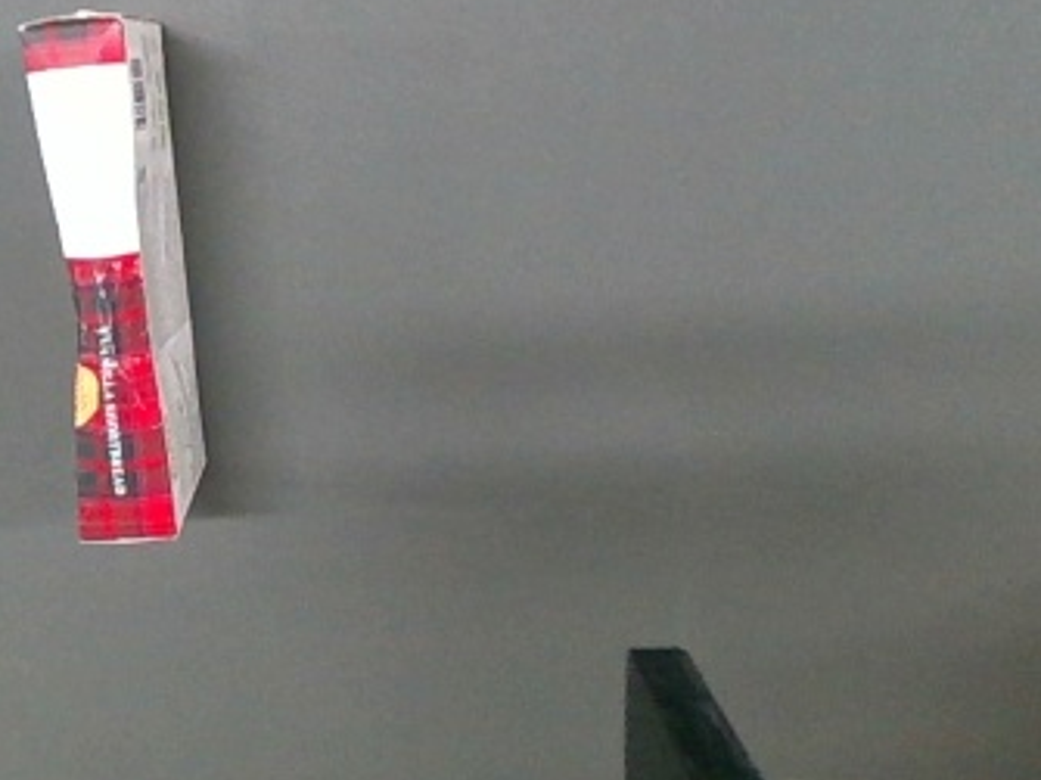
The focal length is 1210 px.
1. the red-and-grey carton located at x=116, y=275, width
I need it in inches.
Side to side, the width of the red-and-grey carton located at x=116, y=275 is about 1.8 in.
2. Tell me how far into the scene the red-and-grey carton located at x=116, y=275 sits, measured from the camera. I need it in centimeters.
The camera is separated from the red-and-grey carton located at x=116, y=275 by 47.0 cm.
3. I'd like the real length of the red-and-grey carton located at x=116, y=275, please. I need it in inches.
The estimate for the length of the red-and-grey carton located at x=116, y=275 is 8.4 in.
